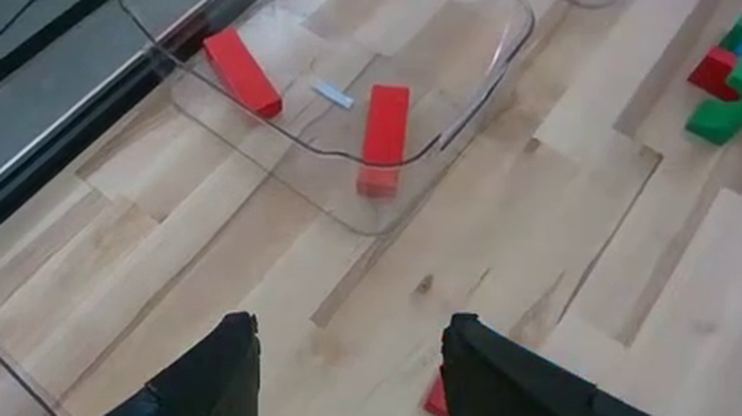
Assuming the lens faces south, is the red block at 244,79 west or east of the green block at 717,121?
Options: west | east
east
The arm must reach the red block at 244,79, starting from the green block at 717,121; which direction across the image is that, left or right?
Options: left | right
left
